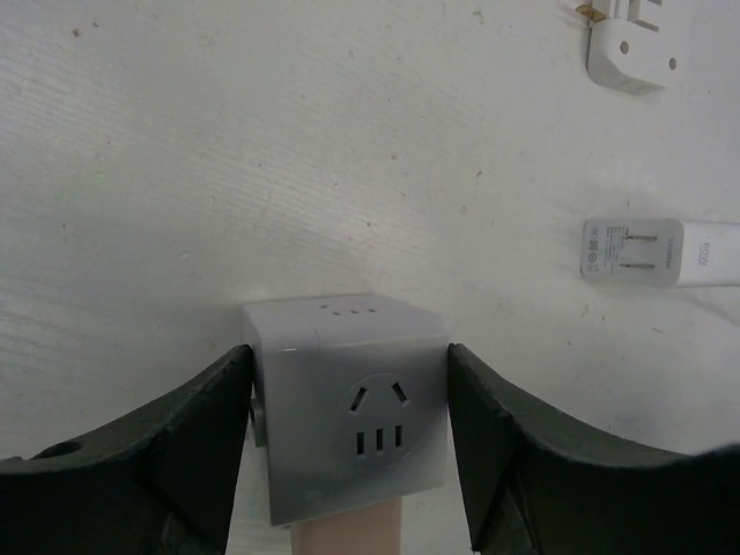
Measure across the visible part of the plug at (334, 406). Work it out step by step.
Real span ≈ 5.8 cm
Opposite edges: (253, 415), (445, 396)
Apparent span = √((445 − 253)² + (415 − 396)²) = 193 px
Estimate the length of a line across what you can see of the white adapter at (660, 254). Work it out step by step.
Real span ≈ 3.0 cm
Opposite edges: (660, 219), (660, 286)
Apparent span = 286 − 219 = 67 px
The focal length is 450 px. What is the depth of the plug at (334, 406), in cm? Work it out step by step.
Depth = focal length × real span ÷ apparent span = 450 × 5.8 ÷ 193 = 13.5 cm
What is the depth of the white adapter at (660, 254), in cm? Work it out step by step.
Depth = focal length × real span ÷ apparent span = 450 × 3.0 ÷ 67 = 20.1 cm
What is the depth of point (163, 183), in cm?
15.9
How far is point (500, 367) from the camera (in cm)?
22.7
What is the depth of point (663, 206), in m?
0.262
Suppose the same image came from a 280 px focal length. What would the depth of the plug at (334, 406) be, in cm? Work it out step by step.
Depth = focal length × real span ÷ apparent span = 280 × 5.8 ÷ 193 = 8.4 cm
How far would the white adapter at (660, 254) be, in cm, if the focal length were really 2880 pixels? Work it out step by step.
Depth = focal length × real span ÷ apparent span = 2880 × 3.0 ÷ 67 = 129.0 cm
